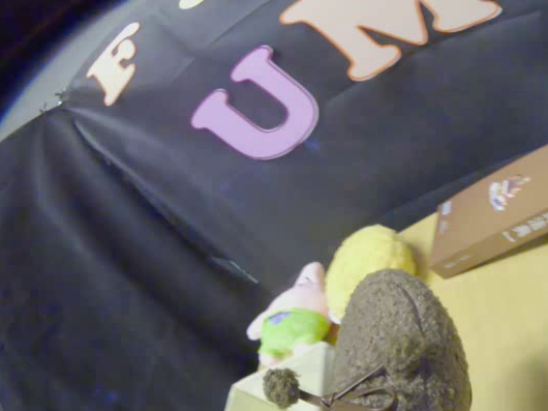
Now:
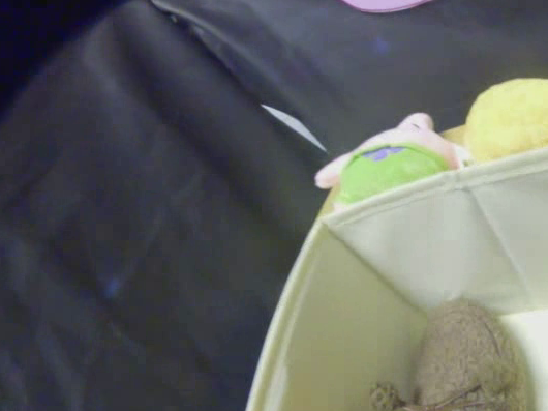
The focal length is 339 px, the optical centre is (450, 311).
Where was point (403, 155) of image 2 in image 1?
[292, 318]
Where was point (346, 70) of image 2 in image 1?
[259, 224]
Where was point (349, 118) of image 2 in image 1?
[274, 261]
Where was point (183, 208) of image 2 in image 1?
[167, 352]
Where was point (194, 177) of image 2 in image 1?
[170, 327]
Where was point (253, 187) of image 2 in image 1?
[215, 329]
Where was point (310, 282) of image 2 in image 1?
out of view
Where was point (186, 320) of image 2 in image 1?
out of view
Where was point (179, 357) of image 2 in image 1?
out of view
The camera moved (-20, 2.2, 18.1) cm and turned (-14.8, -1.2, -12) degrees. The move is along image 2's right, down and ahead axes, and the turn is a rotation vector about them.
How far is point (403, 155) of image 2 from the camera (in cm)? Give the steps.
Match in image 1: (292, 318)
Lens distortion: too large to triangulate
Depth by eye ≈ 36.1 cm
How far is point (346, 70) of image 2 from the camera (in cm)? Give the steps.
Match in image 1: (259, 224)
Lens distortion: too large to triangulate
Depth by eye ≈ 53.0 cm
